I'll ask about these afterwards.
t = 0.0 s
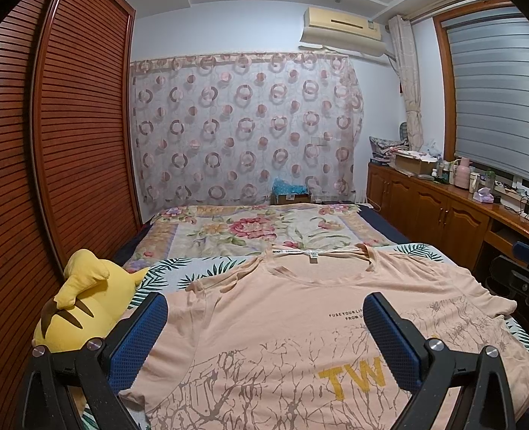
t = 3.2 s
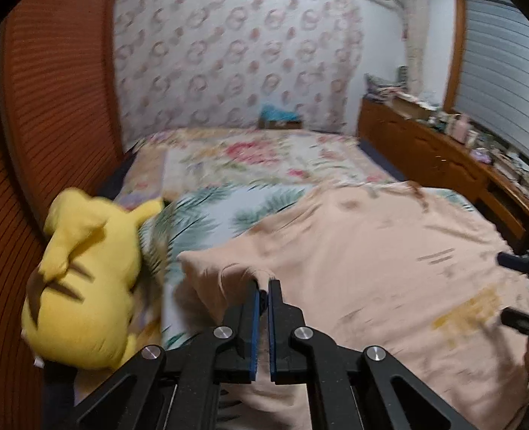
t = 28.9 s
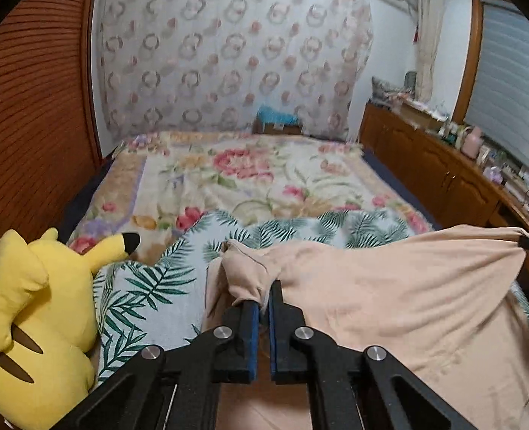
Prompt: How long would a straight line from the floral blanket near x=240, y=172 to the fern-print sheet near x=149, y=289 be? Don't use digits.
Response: Seventy-six centimetres

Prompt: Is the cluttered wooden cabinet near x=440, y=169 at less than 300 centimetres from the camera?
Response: Yes

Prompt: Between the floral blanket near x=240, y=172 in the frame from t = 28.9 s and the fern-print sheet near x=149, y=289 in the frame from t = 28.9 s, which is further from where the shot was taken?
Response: The floral blanket

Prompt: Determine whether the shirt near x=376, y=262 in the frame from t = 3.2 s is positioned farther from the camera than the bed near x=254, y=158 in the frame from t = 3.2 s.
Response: No

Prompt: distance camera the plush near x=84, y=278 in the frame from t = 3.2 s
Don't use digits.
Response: Thirty-two centimetres

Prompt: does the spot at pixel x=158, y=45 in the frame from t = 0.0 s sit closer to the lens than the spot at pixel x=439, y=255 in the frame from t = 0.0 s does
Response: No

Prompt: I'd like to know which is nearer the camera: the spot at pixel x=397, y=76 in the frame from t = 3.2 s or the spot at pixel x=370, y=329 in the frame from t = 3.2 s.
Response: The spot at pixel x=370, y=329 in the frame from t = 3.2 s

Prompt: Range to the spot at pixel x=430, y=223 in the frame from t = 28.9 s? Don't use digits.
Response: Eighty-three centimetres

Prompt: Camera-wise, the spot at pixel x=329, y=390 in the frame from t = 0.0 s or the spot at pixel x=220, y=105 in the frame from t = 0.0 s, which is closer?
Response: The spot at pixel x=329, y=390 in the frame from t = 0.0 s

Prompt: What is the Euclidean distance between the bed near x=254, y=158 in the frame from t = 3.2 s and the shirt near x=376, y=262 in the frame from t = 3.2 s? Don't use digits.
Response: Ninety-one centimetres

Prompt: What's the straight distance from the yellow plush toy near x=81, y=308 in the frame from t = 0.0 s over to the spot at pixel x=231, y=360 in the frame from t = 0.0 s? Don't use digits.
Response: Forty-five centimetres

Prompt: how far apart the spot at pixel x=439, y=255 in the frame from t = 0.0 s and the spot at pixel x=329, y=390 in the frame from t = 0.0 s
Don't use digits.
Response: Forty-five centimetres

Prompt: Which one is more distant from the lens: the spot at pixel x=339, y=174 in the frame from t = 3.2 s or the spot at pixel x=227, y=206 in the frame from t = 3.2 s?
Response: The spot at pixel x=339, y=174 in the frame from t = 3.2 s

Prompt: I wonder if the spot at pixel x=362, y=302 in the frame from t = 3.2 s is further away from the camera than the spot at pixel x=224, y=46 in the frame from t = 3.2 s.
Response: No

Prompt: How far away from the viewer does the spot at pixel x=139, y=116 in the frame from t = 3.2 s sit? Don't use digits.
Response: One hundred seventy-three centimetres

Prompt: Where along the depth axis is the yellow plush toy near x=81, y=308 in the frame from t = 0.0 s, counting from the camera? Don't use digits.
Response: Forty-one centimetres

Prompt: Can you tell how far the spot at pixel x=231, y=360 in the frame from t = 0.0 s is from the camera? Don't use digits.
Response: Twenty-four centimetres

